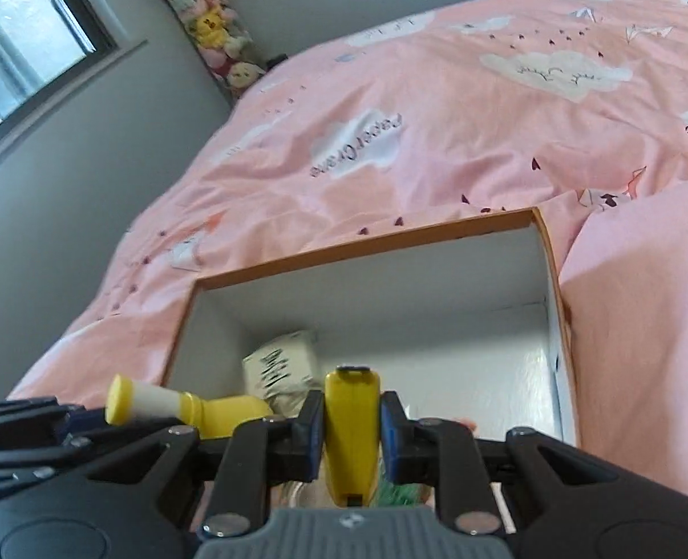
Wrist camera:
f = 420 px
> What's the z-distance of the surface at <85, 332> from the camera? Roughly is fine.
437 mm
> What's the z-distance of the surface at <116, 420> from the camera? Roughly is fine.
140 mm
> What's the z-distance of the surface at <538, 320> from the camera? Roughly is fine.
325 mm
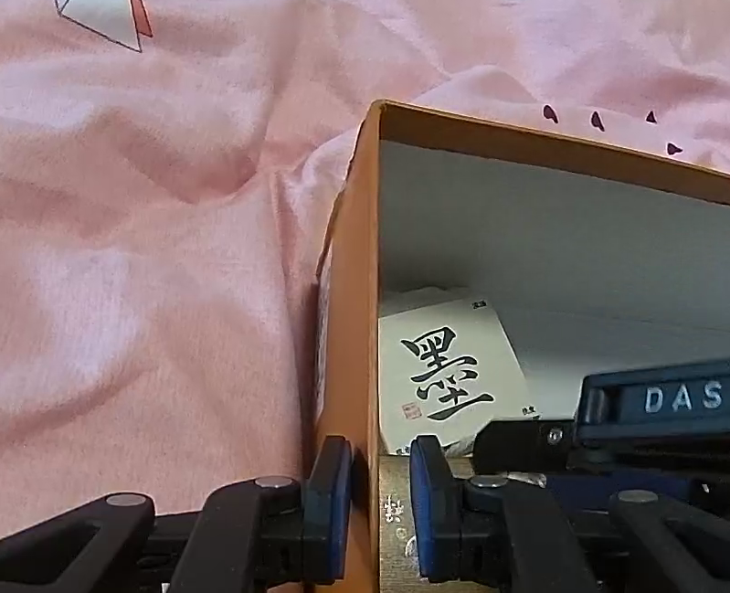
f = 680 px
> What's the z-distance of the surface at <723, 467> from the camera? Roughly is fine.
159 mm
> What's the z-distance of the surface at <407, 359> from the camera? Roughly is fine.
260 mm
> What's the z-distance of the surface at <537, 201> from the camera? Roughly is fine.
242 mm
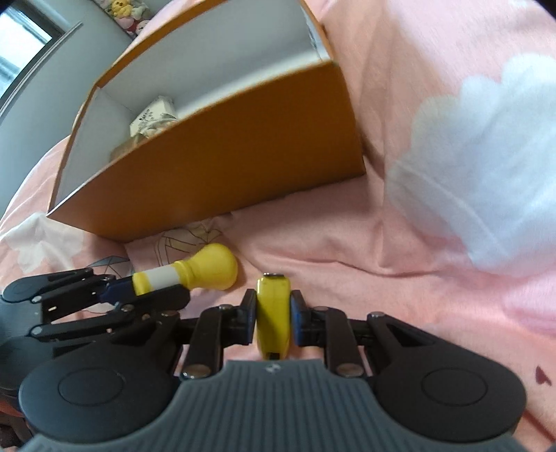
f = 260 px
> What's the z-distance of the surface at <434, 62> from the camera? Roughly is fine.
94 mm
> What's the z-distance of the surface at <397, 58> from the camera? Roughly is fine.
117 mm
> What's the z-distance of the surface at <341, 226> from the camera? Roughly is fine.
170 mm
